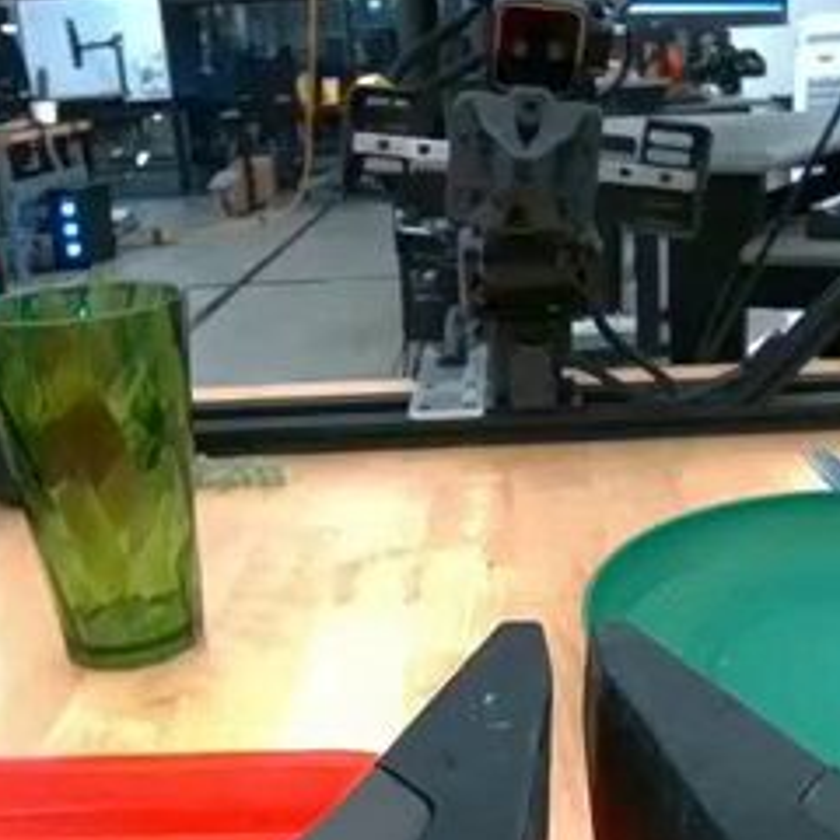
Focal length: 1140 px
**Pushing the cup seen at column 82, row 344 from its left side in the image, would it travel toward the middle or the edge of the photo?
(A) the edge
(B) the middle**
B

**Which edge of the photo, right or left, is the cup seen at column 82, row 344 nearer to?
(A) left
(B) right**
A

